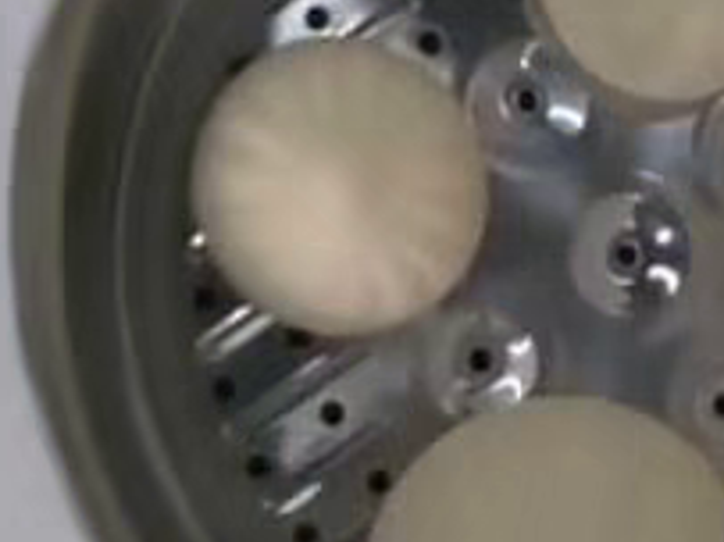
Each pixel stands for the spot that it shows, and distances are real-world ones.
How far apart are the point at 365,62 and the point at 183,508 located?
0.121 m

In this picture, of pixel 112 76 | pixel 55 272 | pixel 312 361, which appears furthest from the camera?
pixel 312 361

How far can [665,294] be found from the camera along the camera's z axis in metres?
0.323

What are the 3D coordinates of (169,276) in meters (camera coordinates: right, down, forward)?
(-0.051, 0.002, 0.329)

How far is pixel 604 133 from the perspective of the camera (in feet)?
1.073

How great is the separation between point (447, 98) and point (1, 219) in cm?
25.3

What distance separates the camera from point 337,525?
0.325m

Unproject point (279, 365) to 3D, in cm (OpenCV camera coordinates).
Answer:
(-2.2, 2.6, 32.8)

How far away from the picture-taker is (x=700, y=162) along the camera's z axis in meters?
0.324

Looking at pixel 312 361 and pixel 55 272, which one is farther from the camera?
pixel 312 361

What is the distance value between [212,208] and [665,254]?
0.407 feet

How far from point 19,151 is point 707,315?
183 millimetres

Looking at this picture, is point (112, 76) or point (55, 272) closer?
point (55, 272)

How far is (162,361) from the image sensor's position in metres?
0.324

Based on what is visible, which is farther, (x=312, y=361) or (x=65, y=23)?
(x=312, y=361)

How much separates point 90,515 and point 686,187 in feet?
0.589

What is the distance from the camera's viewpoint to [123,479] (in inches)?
10.68

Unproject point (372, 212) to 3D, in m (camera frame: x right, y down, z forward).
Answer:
(0.003, -0.014, 0.285)

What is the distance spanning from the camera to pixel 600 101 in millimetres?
328

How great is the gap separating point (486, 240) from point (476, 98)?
40 millimetres

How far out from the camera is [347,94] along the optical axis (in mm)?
289

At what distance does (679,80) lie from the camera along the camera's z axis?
299mm

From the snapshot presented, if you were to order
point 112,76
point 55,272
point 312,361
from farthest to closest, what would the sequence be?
point 312,361 > point 112,76 > point 55,272
